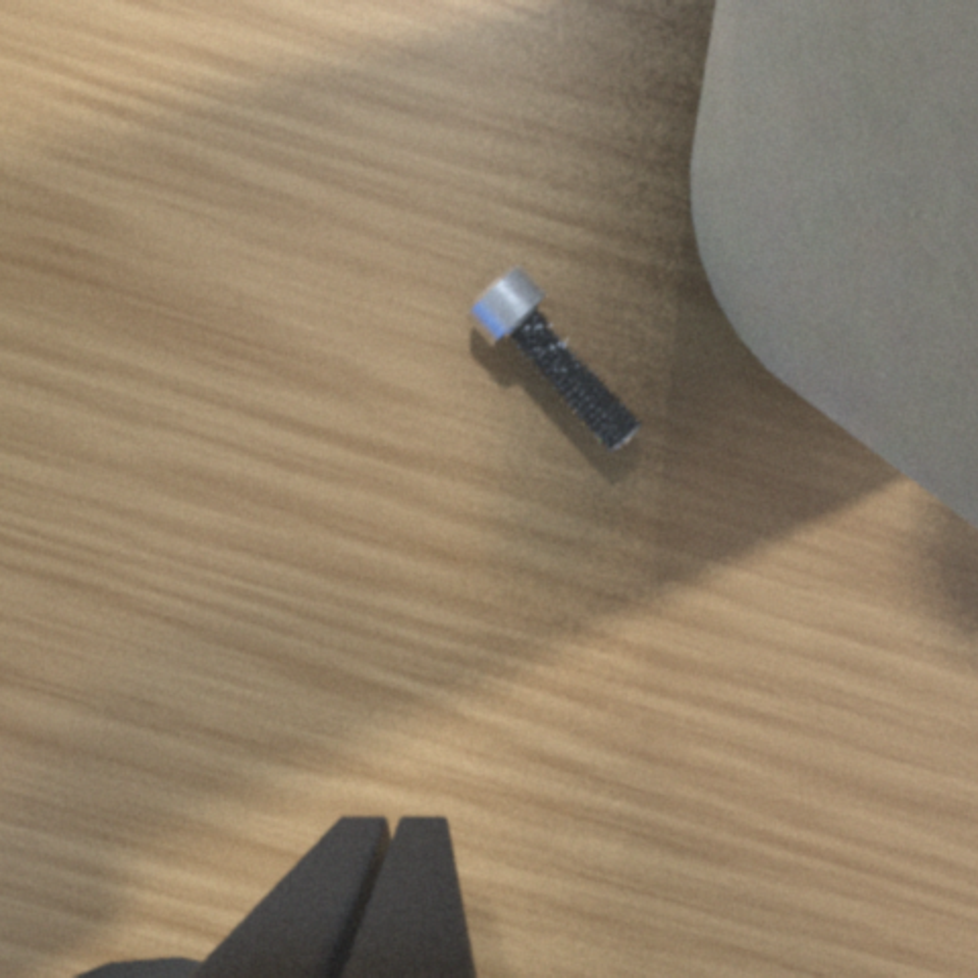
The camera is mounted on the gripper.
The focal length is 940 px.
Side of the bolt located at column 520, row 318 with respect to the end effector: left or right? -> I'd say right.
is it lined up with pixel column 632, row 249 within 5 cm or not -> No
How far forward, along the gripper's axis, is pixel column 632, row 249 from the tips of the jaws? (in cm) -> Around 4.2 cm forward.
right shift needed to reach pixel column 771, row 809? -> Yes
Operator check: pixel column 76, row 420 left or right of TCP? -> Easy: left.
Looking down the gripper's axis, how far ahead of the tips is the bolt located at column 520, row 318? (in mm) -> 34 mm from the fingertips.
